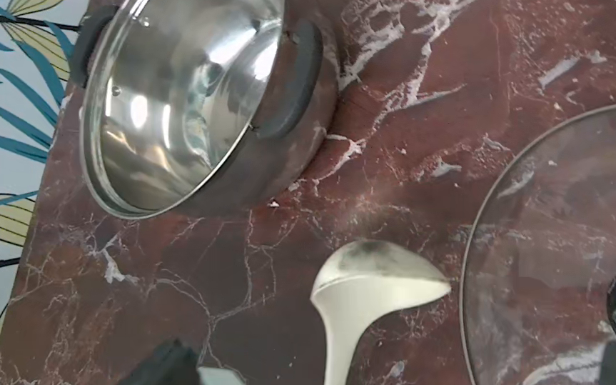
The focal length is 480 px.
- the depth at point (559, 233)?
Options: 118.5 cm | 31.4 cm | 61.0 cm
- 31.4 cm
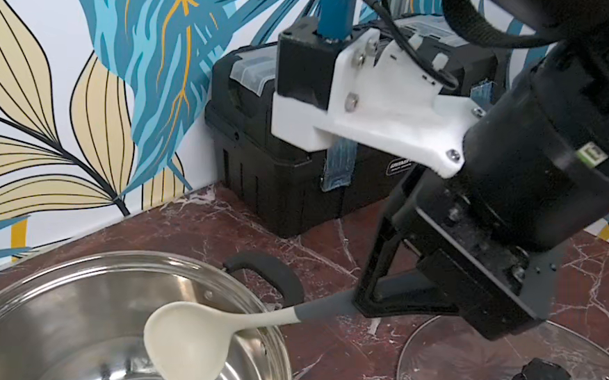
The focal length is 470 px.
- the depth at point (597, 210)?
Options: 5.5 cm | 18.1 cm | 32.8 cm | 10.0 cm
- 18.1 cm
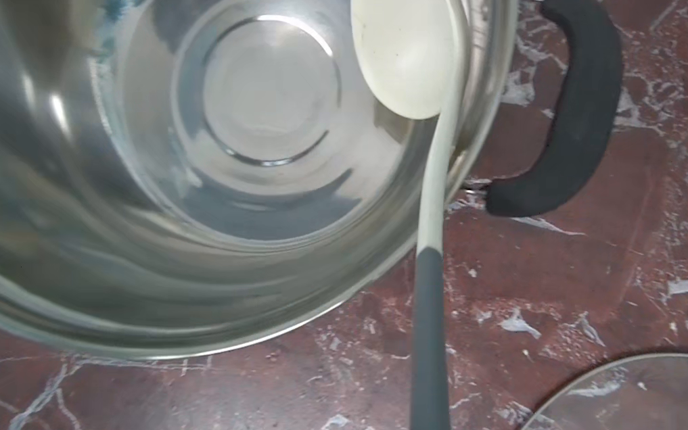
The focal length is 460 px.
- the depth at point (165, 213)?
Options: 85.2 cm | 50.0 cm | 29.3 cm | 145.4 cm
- 29.3 cm
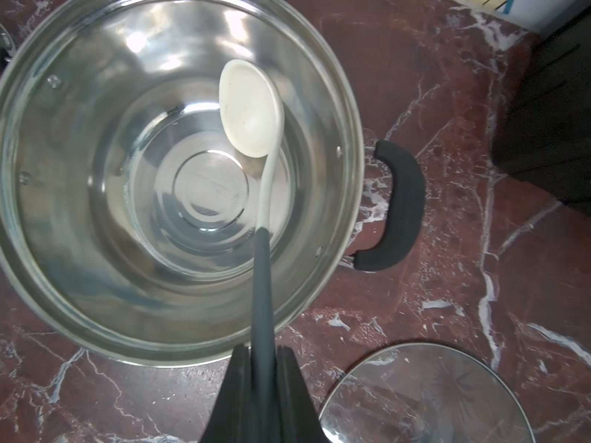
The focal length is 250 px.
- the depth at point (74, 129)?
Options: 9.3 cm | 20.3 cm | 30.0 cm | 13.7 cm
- 20.3 cm
